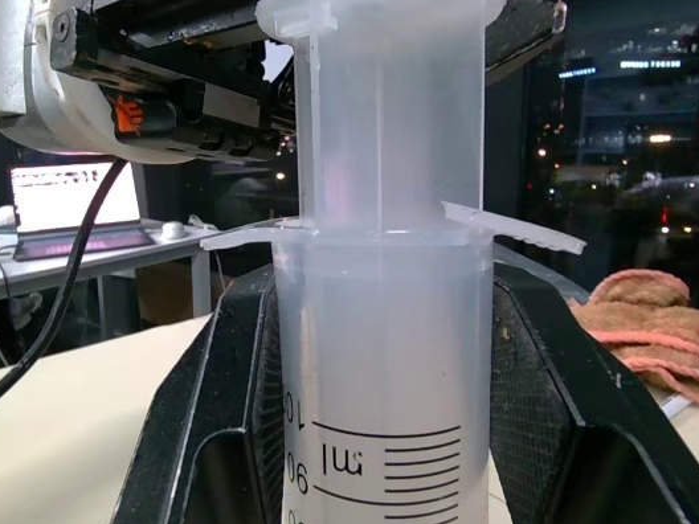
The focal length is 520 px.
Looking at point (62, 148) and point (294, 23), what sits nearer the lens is point (294, 23).
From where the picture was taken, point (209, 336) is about 7.1 centimetres away.
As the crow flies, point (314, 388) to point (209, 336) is 1.7 centimetres.
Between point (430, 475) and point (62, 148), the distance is 16.8 centimetres.
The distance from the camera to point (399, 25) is 7.1 centimetres.
